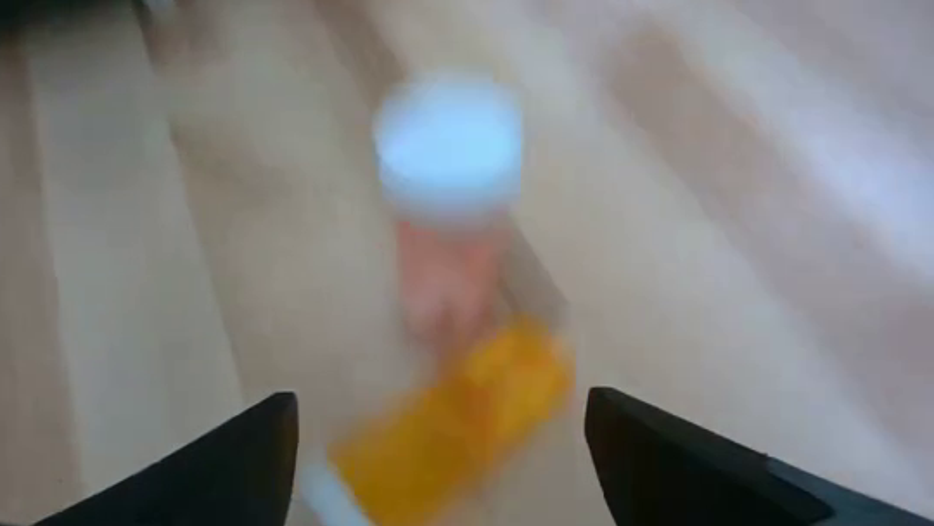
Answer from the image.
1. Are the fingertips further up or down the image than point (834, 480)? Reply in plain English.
In the image, the fingertips appear further up.
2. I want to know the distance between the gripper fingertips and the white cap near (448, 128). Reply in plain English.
The Euclidean distance from the gripper fingertips to the white cap near (448, 128) is 0.054 m.
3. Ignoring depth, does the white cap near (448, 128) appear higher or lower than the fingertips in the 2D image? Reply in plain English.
The white cap near (448, 128) is higher in the 2D image.
